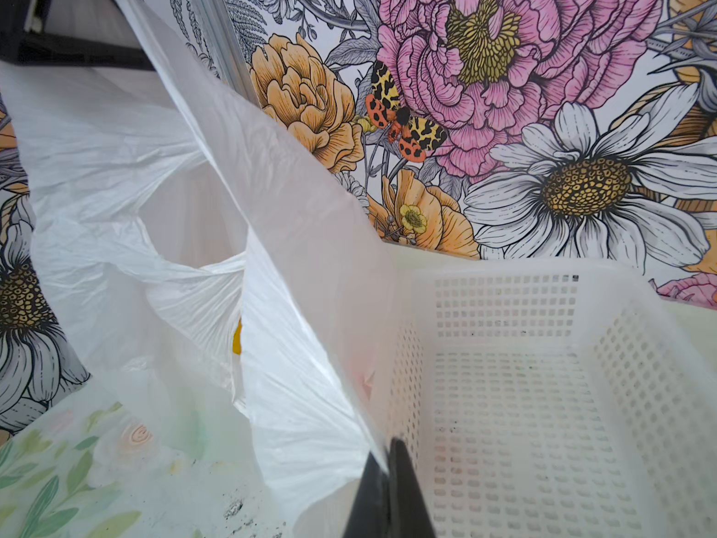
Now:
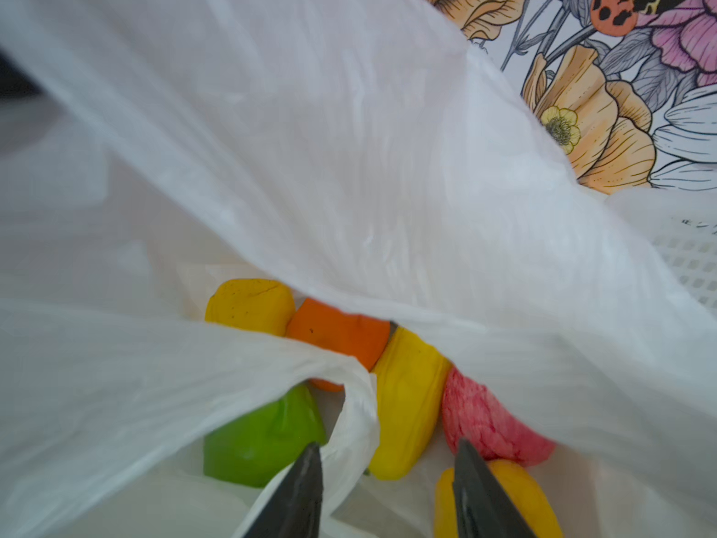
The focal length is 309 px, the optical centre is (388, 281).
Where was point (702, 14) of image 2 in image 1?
[455, 148]
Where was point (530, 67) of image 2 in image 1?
[381, 183]
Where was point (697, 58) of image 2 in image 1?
[464, 170]
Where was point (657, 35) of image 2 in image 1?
[439, 160]
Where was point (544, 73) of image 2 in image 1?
[391, 186]
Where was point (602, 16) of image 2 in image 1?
[407, 153]
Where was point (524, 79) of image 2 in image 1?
[380, 190]
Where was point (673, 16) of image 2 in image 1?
[441, 150]
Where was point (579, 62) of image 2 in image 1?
[406, 178]
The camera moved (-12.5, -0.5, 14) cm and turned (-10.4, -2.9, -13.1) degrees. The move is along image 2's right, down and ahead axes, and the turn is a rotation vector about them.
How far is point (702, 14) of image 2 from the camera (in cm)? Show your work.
Match in image 1: (455, 148)
Lens distortion: small, but non-square pixels can throw off triangulation
Depth by eye ≈ 30.2 cm
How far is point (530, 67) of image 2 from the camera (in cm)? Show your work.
Match in image 1: (381, 183)
Lens distortion: small, but non-square pixels can throw off triangulation
Depth by eye ≈ 42.3 cm
